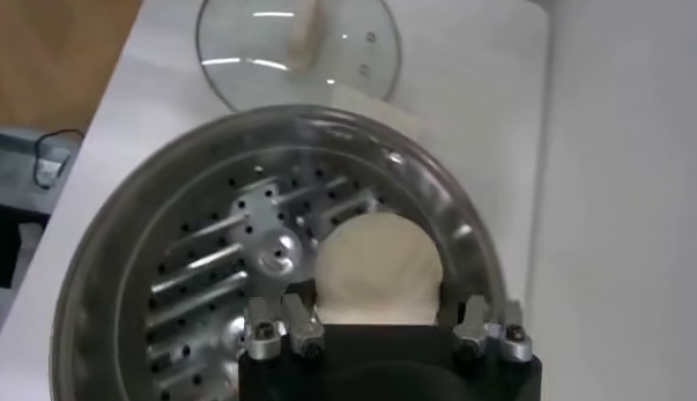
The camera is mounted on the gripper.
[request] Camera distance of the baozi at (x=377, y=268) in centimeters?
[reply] 22.5
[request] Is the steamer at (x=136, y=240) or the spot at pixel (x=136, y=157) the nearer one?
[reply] steamer at (x=136, y=240)
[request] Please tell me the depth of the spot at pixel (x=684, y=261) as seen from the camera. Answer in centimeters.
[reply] 31.9
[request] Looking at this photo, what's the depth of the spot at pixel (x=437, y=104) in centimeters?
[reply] 55.5
